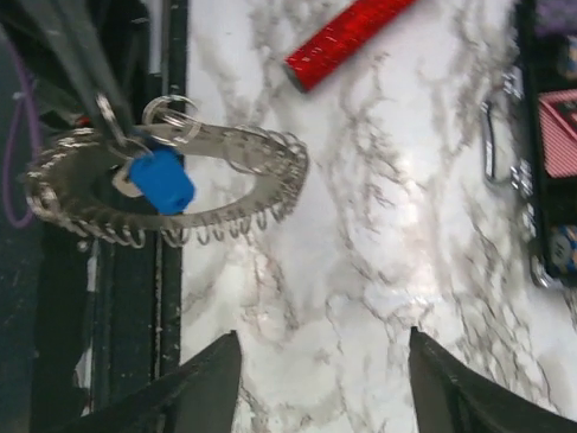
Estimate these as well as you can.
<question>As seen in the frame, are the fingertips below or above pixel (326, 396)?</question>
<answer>Above.</answer>
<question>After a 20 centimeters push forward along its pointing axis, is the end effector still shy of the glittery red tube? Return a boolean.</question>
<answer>True</answer>
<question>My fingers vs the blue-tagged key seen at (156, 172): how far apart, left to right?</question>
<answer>7.3 centimeters to the left.</answer>
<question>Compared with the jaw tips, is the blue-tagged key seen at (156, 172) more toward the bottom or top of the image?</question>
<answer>Top.</answer>
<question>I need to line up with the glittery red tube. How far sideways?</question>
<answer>2.1 centimeters to the right.</answer>
